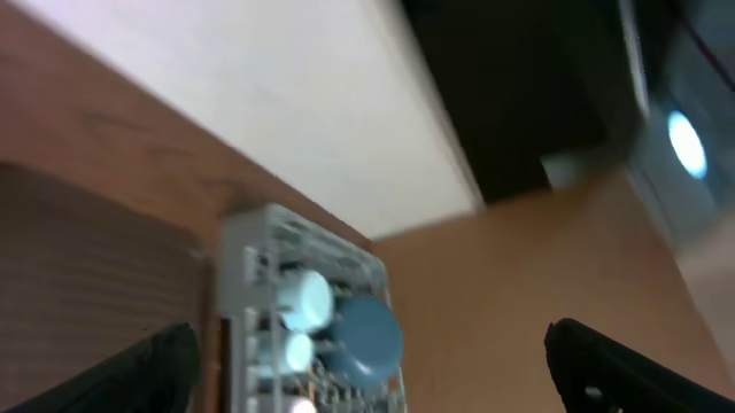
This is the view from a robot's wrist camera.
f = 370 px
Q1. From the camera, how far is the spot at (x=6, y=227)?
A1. Maybe 35.5cm.

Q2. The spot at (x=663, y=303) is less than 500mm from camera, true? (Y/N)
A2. N

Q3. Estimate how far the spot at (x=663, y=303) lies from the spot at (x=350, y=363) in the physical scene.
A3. About 73.7cm apart.

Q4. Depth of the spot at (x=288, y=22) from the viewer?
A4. That's 50.0cm.

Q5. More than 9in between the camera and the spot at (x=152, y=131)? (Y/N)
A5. Y

